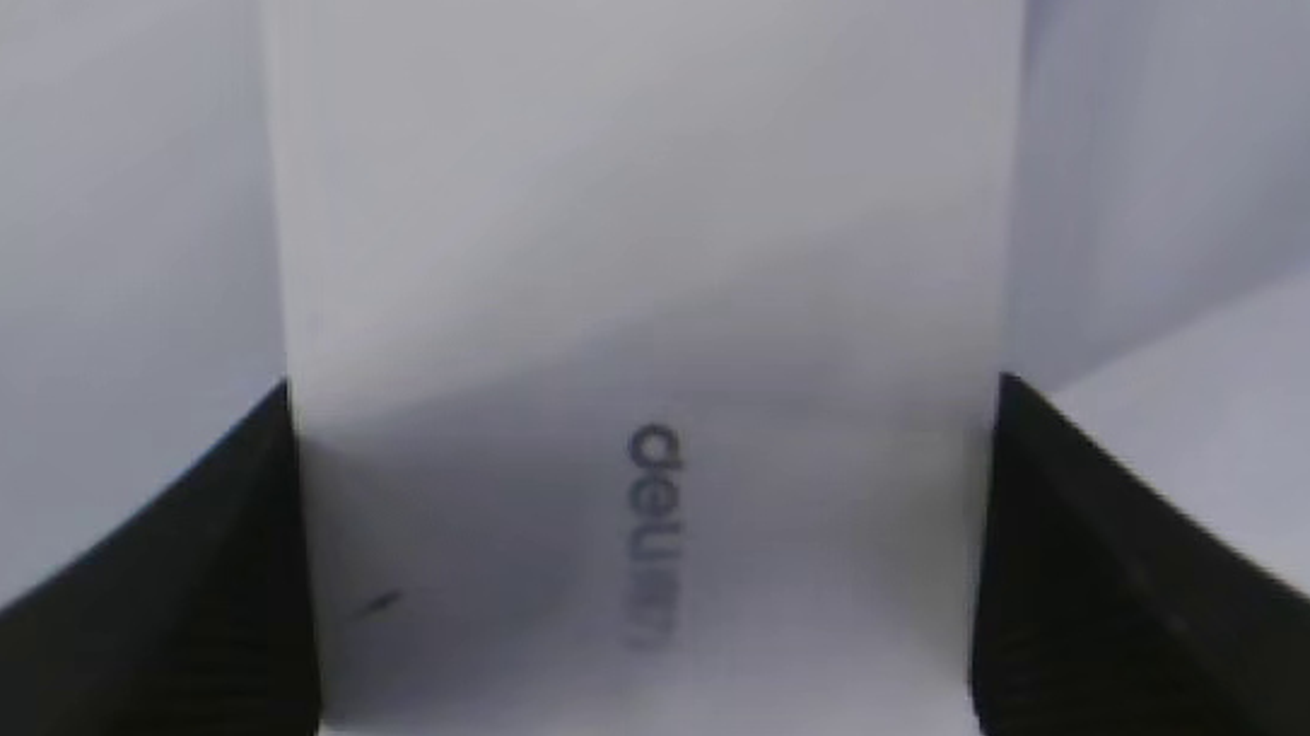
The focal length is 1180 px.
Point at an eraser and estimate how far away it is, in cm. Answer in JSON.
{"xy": [642, 264], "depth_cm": 9.8}
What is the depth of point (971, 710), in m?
0.112
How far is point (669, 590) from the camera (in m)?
0.106
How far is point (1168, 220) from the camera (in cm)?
14.1
